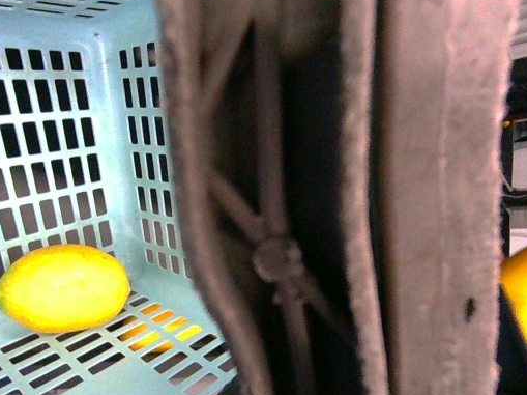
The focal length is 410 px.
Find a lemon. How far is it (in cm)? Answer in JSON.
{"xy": [70, 287], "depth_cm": 27.3}
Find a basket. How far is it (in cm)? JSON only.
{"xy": [57, 158], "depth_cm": 29.7}
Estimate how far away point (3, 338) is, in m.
0.293
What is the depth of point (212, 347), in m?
0.280
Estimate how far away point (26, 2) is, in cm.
23.1
